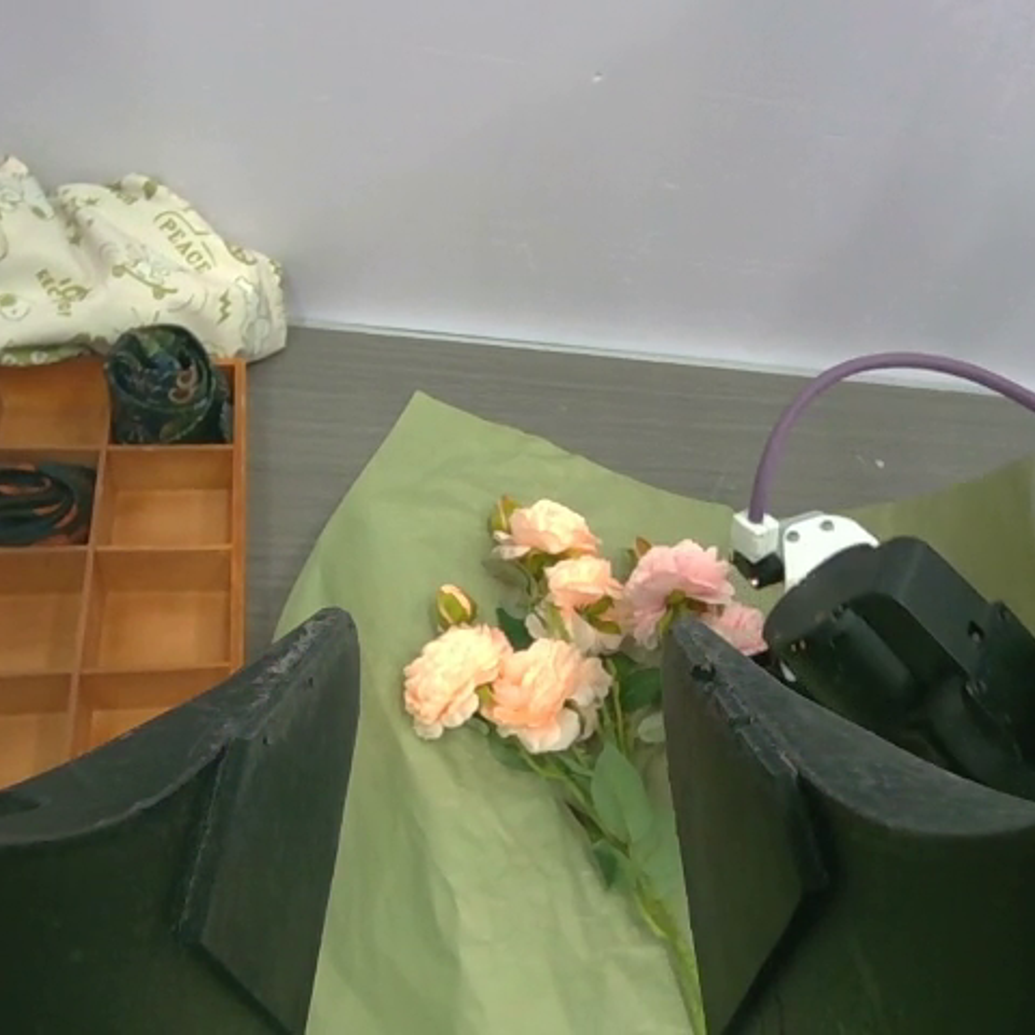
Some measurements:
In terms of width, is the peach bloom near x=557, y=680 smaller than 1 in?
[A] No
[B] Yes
[A]
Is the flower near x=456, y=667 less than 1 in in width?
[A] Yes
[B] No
[B]
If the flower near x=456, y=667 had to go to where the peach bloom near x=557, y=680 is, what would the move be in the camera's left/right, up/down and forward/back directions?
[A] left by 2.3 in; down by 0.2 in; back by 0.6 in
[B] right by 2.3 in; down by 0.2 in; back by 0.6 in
[B]
